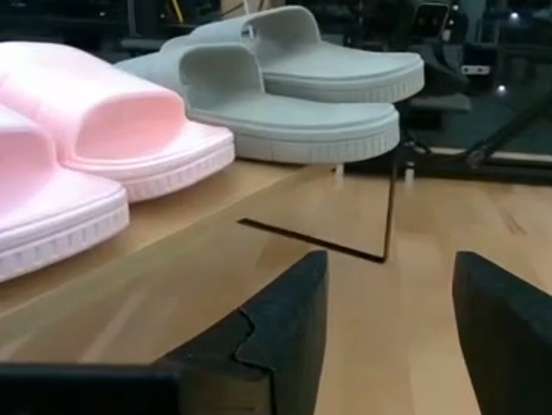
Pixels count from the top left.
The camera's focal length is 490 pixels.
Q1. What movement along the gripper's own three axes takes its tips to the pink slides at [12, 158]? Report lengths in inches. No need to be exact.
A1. That's 5 inches to the left, 0 inches up and 3 inches forward.

